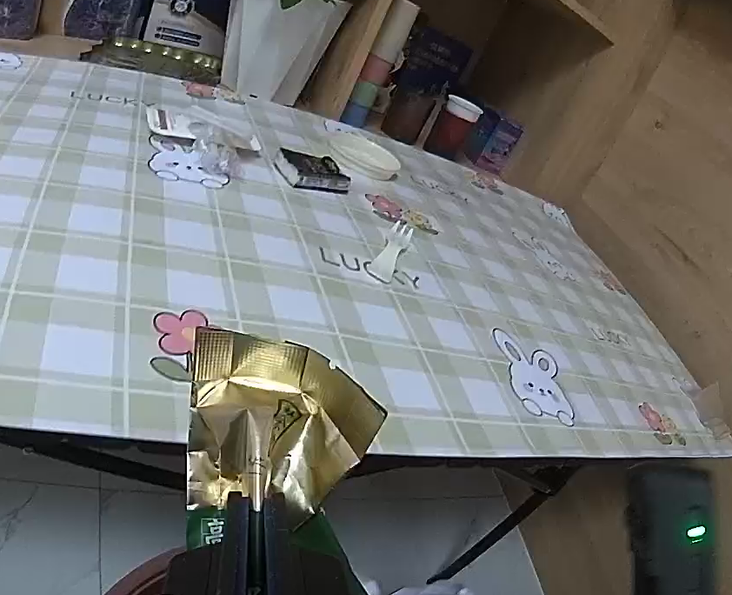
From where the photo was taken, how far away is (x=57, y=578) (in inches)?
20.73

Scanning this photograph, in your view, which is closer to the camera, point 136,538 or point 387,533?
point 136,538

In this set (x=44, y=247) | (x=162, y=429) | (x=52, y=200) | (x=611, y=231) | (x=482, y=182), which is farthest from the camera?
(x=611, y=231)

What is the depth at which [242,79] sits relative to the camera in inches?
29.12

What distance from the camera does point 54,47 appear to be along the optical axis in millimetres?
669

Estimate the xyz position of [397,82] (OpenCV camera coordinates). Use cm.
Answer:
(7.9, -43.4, 102.6)

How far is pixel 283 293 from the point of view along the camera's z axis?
350 mm

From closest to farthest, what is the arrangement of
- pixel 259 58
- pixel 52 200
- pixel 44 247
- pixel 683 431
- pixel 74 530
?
pixel 44 247, pixel 52 200, pixel 683 431, pixel 74 530, pixel 259 58

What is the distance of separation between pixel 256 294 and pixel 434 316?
0.495 ft

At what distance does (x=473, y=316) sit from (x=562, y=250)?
1.290 feet

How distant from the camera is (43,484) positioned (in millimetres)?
614

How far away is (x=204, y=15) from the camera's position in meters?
0.845

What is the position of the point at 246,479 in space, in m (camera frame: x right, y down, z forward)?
(-0.030, 0.046, 0.128)

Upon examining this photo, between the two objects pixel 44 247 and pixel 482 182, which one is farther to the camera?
pixel 482 182

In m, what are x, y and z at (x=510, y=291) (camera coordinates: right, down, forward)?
(0.150, -0.009, 0.540)

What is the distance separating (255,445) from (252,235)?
0.901 ft

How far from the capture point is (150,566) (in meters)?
0.307

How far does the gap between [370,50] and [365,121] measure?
0.134 m

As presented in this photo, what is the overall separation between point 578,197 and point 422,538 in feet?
2.356

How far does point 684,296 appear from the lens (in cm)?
79.3

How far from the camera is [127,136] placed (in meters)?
0.438

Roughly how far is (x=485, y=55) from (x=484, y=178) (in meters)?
0.443

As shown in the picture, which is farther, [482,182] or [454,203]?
[482,182]
